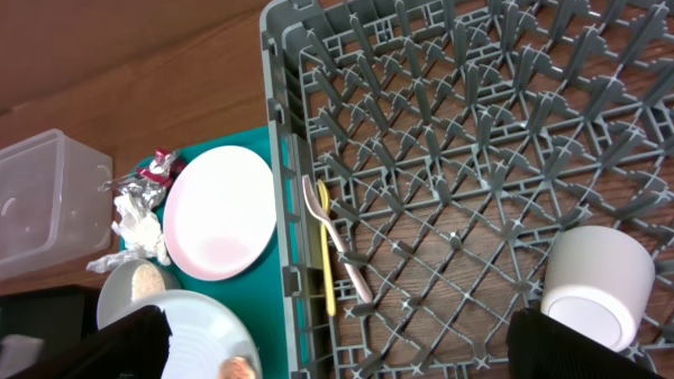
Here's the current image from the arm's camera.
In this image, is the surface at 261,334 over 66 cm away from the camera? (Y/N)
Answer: N
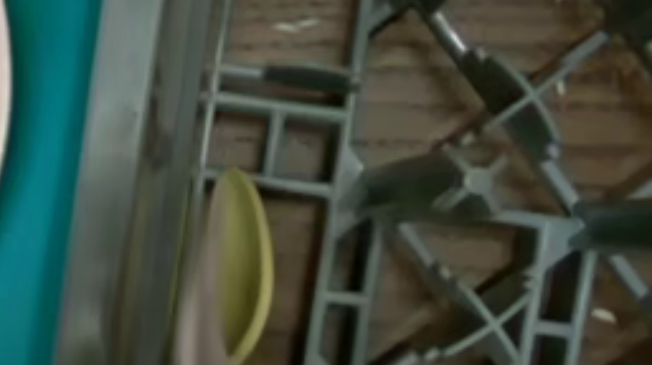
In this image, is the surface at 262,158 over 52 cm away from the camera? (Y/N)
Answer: N
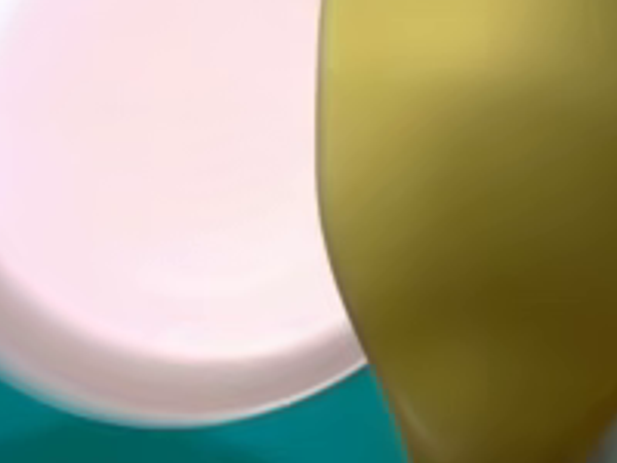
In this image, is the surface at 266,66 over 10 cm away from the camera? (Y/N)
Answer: Y
